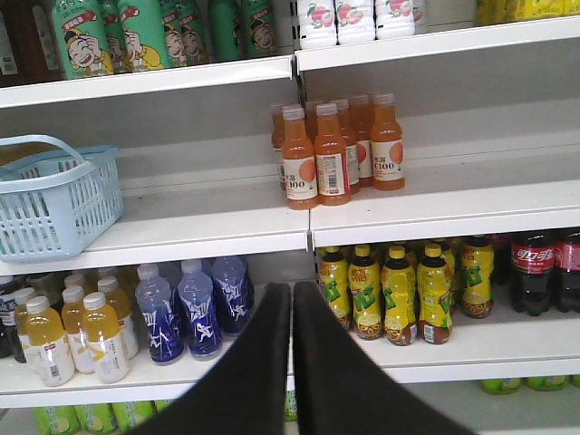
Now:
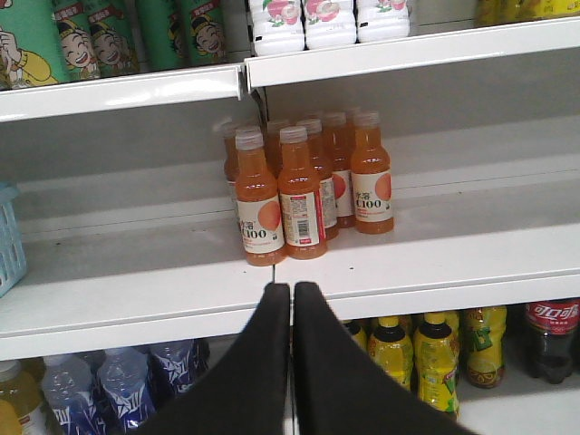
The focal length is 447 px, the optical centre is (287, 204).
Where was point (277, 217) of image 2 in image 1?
[313, 172]
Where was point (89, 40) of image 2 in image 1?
[181, 38]
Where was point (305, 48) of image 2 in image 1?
[337, 43]
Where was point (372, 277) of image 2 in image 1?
[383, 215]
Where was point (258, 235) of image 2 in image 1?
[298, 185]
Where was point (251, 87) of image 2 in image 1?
[299, 71]
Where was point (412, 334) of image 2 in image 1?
[416, 267]
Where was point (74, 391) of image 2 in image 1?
[159, 299]
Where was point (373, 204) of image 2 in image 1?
[388, 166]
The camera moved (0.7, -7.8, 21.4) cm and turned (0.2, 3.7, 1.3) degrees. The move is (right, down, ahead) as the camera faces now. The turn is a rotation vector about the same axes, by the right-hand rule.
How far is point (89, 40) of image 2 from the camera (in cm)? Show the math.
In image 1: (181, 38)
Lens distortion: small
Without the rotation = (181, 38) rotated by (-0.2, -3.7, -1.3) degrees = (146, 40)
Shift in x = 146 - 89 = 57 px
Pixels from centre = 146 - 287 = -141 px
Depth = (focal length × move right - pixels from centre × move ahead) / shift = (447 × 0.7 - (-141) × 21.4) / 57 = (312.9 - (-3017.4)) / 57 = 3330.3 / 57 = 58.4 cm
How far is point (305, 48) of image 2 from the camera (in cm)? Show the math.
In image 1: (337, 43)
Lens distortion: small
Without the rotation = (337, 43) rotated by (-0.2, -3.7, -1.3) degrees = (304, 45)
Shift in y = 45 - 48 = -3 px, too small to triangulate
Depth by eye ≈ 56.8 cm
